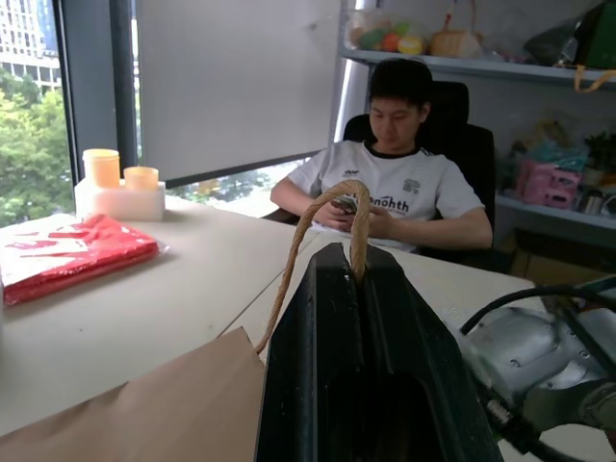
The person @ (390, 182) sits 108.0 centimeters from the camera.
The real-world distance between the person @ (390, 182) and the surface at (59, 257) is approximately 83.4 centimeters.
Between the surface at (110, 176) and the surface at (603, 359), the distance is 71.3 centimeters.
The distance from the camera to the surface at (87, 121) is 102.7 centimeters.
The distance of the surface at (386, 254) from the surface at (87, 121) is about 116.9 centimeters.
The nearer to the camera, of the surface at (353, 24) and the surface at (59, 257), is the surface at (59, 257).
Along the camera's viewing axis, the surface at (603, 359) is 20.5 centimeters out.
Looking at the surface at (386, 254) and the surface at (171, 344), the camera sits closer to the surface at (386, 254).
